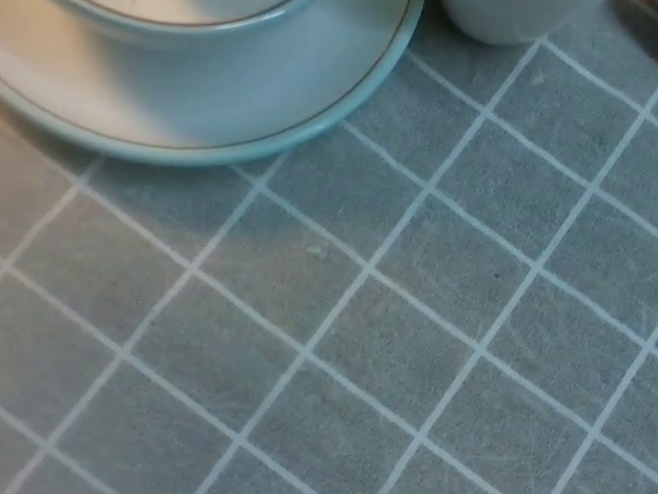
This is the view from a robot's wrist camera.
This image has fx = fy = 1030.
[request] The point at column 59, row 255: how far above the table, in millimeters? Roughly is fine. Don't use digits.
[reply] Zero millimetres
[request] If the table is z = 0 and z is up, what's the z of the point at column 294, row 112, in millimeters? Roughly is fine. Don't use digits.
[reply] Sixteen millimetres
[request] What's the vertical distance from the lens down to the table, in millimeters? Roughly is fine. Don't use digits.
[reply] Three hundred thirty-six millimetres
